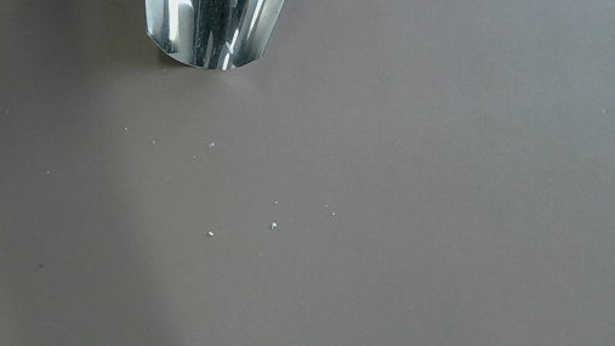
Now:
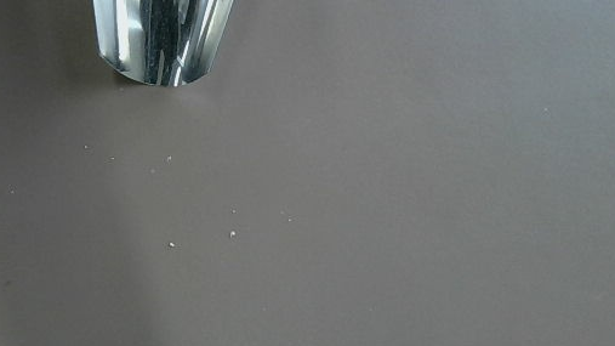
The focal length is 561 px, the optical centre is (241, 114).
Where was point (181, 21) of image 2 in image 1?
[232, 1]
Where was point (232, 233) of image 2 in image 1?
[273, 225]
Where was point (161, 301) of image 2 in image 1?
[198, 291]
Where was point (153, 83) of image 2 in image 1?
[200, 65]
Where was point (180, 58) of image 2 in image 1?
[229, 41]
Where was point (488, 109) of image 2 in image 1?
[545, 109]
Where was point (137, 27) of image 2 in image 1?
[187, 6]
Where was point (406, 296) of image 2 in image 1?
[449, 297]
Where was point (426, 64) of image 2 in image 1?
[484, 59]
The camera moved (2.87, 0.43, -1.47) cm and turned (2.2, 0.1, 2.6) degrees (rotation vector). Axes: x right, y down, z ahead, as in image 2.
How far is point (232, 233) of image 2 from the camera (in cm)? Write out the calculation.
Match in image 1: (273, 225)
Lens distortion: small
Without the rotation = (273, 225) rotated by (-2.2, -0.1, -2.6) degrees = (278, 246)
Disparity in x = 278 - 232 = 46 px
Pixels from centre = 278 - 241 = 37 px
Depth = (focal length * move right - pixels from centre * move ahead) / disparity = (561 * 2.87 - 37 * (-1.47)) / 46 = (1610.07 - (-54.39)) / 46 = 1664.46 / 46 = 36.2 cm
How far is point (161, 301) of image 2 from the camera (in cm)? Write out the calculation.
Match in image 1: (198, 291)
Lens distortion: small
Without the rotation = (198, 291) rotated by (-2.2, -0.1, -2.6) degrees = (205, 317)
Disparity in x = 205 - 161 = 44 px
Pixels from centre = 205 - 241 = -36 px
Depth = (focal length * move right - pixels from centre * move ahead) / disparity = (561 * 2.87 - (-36) * (-1.47)) / 44 = (1610.07 - 52.92) / 44 = 1557.15 / 44 = 35.4 cm
